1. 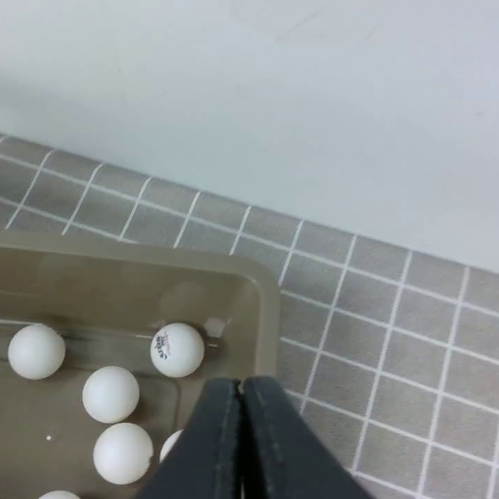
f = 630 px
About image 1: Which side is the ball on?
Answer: left
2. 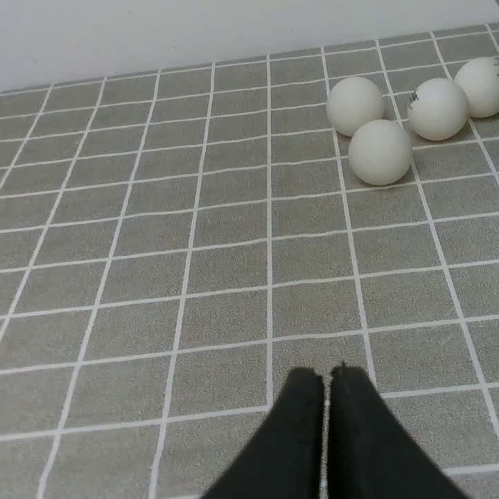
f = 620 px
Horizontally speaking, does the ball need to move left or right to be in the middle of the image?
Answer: left
